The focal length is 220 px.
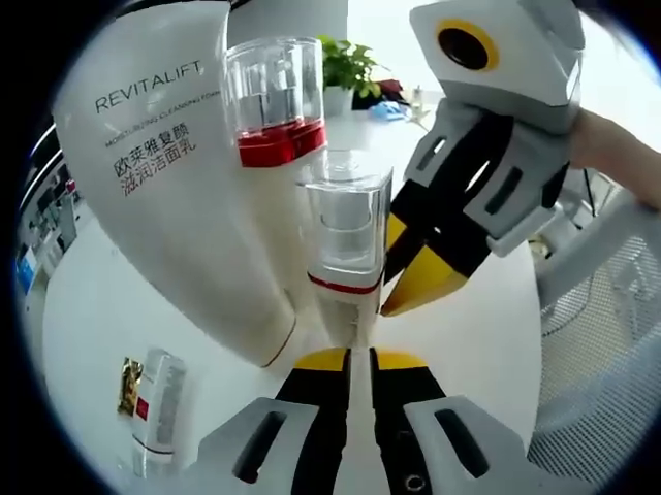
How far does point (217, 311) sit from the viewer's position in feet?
0.205

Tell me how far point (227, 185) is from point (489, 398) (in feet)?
0.614

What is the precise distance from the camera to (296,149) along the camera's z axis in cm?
7.3

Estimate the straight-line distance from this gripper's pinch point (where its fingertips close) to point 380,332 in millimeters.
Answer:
35

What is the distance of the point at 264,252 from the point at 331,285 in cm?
3.0

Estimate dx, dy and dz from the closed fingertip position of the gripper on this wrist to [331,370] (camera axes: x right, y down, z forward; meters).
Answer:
(-0.006, -0.002, -0.043)

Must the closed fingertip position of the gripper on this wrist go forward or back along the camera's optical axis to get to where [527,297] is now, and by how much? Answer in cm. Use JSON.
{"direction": "forward", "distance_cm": 3.6}

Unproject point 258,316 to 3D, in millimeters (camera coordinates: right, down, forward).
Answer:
(-39, 26, 83)

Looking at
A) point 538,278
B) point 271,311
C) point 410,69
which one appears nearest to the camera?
point 271,311

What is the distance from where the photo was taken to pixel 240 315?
0.237 feet

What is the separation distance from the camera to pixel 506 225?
74 mm

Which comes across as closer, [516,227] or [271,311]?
[516,227]

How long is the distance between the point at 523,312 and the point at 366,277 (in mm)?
177

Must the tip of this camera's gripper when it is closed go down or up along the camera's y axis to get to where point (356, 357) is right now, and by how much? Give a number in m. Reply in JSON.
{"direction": "down", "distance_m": 0.022}

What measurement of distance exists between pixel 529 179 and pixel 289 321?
13.7 cm

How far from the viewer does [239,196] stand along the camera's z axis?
62 millimetres

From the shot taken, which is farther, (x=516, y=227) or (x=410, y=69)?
(x=410, y=69)

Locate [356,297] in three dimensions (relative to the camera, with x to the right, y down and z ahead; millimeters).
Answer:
(2, 16, 79)

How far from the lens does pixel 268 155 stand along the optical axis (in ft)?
0.221

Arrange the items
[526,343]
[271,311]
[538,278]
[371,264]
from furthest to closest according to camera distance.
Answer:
[538,278], [526,343], [271,311], [371,264]

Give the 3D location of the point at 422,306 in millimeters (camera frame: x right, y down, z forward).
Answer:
(56, 42, 163)

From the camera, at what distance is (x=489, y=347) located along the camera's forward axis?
0.438 ft

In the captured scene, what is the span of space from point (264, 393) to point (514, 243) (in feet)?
0.540

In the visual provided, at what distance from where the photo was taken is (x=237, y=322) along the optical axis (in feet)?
0.236

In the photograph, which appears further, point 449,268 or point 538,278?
point 538,278

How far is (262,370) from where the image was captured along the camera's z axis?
12.7cm

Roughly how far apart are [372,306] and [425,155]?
0.288ft
